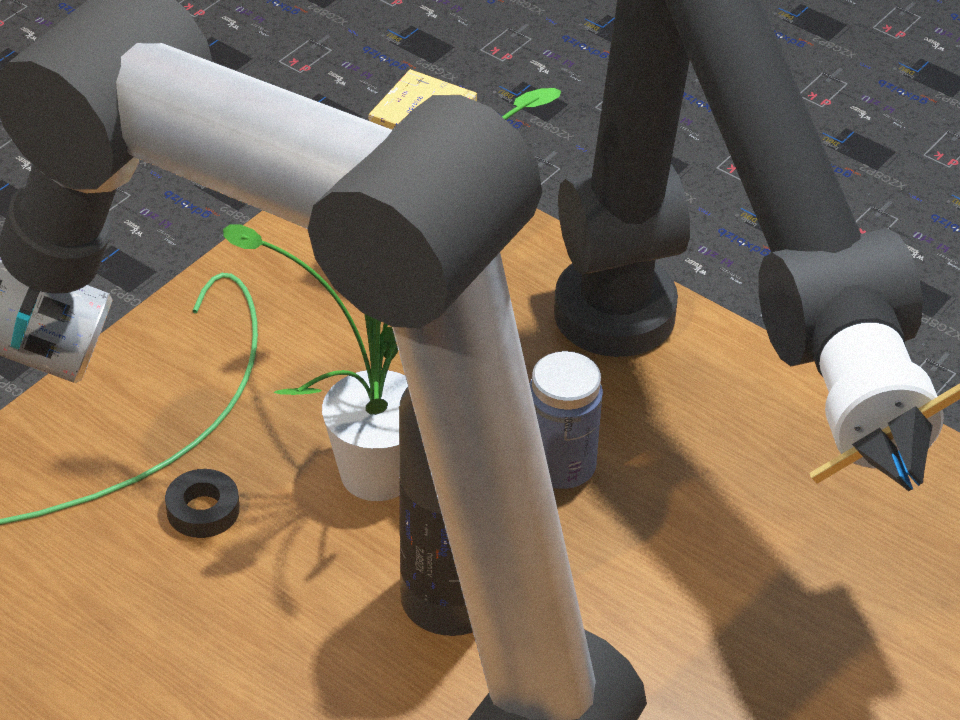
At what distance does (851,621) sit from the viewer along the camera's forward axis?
6.285 feet

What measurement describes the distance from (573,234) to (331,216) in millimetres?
735

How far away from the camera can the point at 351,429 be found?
1944 millimetres

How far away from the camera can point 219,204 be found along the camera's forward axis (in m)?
3.231

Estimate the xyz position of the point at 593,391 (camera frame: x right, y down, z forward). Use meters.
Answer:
(0.098, 0.027, 1.938)

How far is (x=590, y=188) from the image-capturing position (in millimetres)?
2041

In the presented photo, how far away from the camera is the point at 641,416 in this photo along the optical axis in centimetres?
207.9

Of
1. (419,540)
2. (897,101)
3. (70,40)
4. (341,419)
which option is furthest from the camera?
(897,101)

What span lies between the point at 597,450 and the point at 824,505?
0.681ft

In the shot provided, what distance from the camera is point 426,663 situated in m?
1.875

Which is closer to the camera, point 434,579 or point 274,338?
point 434,579

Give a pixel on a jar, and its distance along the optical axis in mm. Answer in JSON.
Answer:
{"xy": [568, 415], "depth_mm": 1941}

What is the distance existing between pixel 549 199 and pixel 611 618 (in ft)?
4.642

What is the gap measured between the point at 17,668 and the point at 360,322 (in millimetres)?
494

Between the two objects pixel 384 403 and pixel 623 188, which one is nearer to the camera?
pixel 384 403

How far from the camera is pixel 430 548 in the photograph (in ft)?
5.974

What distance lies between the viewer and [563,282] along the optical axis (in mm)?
2153

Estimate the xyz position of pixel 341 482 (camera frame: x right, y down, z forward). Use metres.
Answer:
(-0.124, 0.109, 2.015)
